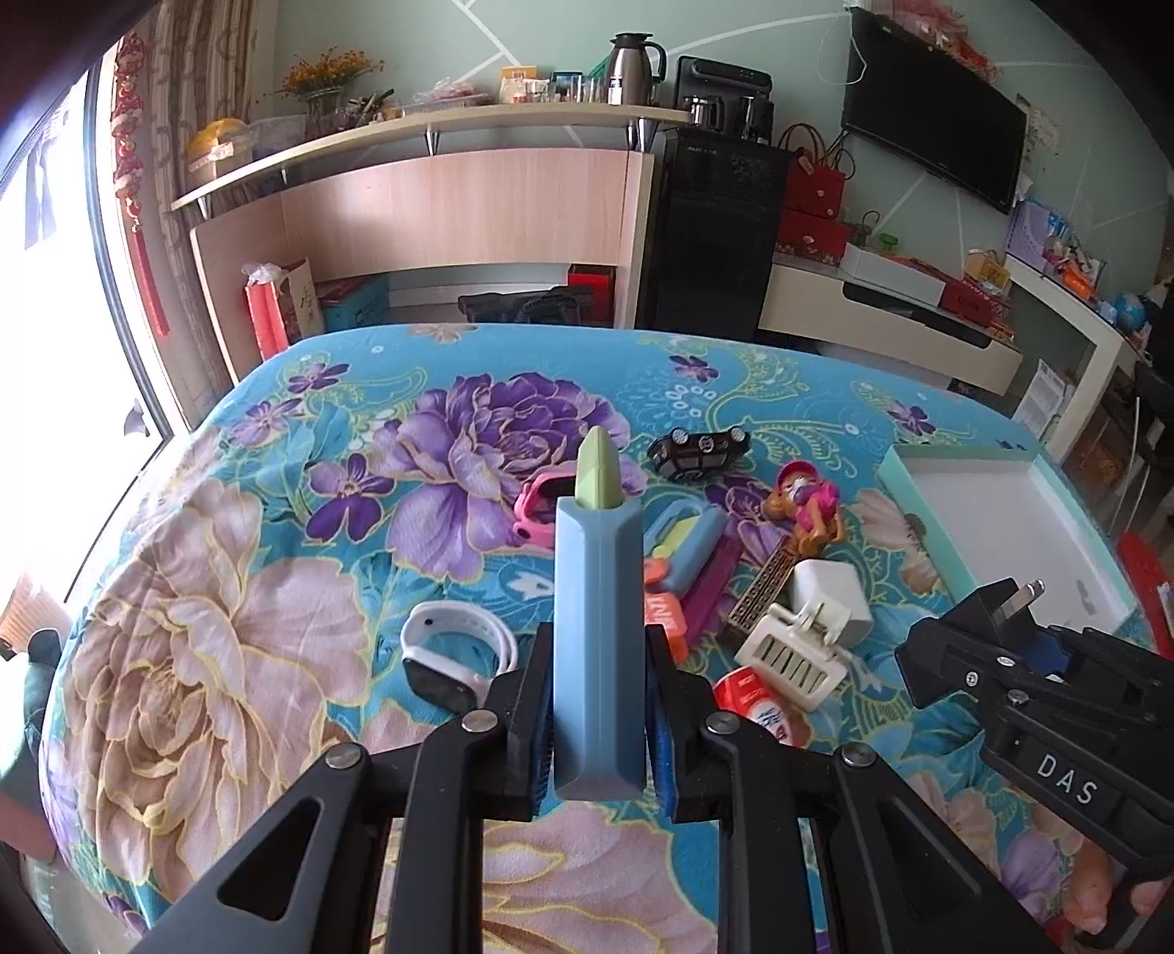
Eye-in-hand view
1. farther from camera: the white watch @ (446, 666) or the blue toy knife @ (599, 630)?
1) the white watch 2) the blue toy knife
1
2. How far apart are the blue toy knife @ (599, 630) and the white clip @ (793, 652) in real space, point to point?
1) 0.27 m 2) 0.09 m 3) 0.15 m
3
3. What distance is the white clip @ (793, 652) from the camera at?
1) 0.36 m 2) 0.20 m 3) 0.68 m
2
